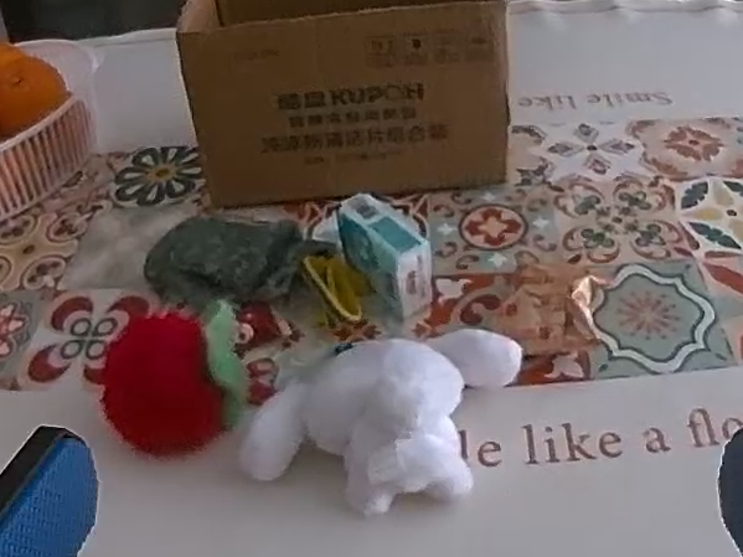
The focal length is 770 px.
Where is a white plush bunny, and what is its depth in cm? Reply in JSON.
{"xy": [376, 406], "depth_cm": 35.7}
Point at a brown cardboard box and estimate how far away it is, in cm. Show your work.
Location: (334, 76)
Edges: (186, 88), (506, 61)
Span in the image = √((506 - 186)² + (88 - 61)²) = 321 px
Real span ≈ 22.7 cm
Distance = focal length × real span / span in the image = 770 × 22.7 / 321 = 54.5 cm
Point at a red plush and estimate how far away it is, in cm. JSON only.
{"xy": [161, 400], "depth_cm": 38.6}
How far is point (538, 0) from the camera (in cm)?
89.3
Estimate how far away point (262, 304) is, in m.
0.489
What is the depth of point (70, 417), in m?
0.431
